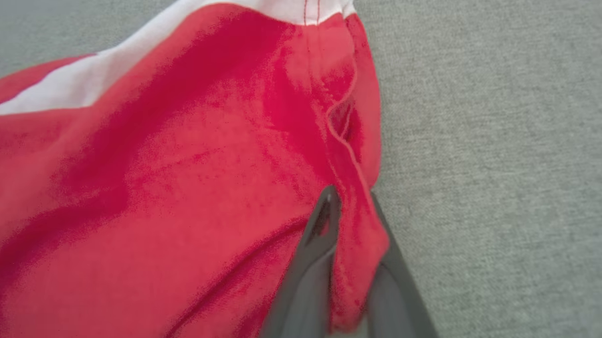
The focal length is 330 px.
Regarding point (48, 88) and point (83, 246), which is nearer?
point (83, 246)

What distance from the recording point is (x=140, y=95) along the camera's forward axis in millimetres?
126

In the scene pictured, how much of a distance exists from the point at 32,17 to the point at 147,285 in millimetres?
215

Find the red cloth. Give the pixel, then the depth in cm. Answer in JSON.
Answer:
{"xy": [175, 196], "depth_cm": 12.3}

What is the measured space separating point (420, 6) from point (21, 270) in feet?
0.64

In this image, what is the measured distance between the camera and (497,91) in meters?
0.12

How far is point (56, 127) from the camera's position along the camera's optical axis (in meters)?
0.14

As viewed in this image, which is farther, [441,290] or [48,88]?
[48,88]

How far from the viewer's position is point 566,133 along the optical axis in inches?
4.30

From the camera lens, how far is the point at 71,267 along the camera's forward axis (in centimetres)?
12.0

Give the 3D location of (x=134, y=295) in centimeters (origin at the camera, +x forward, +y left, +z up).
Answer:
(11.1, 5.3, -4.1)

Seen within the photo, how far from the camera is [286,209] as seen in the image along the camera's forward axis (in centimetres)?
11.0

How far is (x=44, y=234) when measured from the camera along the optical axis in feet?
0.41

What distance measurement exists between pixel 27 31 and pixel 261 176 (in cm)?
20.2

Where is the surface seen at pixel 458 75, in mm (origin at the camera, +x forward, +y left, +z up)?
(131, -65, 39)

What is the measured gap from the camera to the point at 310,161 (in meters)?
0.12

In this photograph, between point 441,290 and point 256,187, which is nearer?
point 441,290

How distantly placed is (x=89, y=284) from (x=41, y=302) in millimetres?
18
